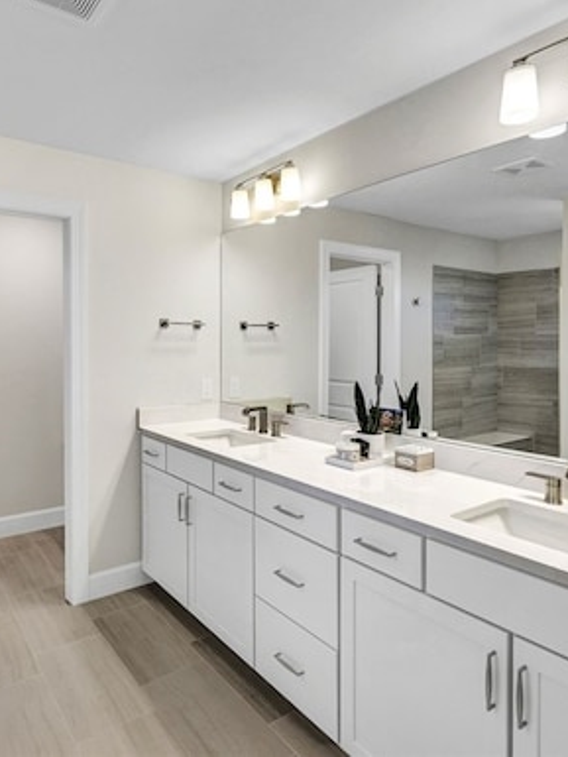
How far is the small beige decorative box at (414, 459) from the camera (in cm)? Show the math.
Edges: (393, 457), (434, 457)
True size ≈ 15.6 cm
Apparent size = 434 − 393 = 41 px
Focal length ≈ 530 px
Depth = focal length × true size ÷ apparent size = 530 × 15.6 ÷ 41 = 201.7 cm
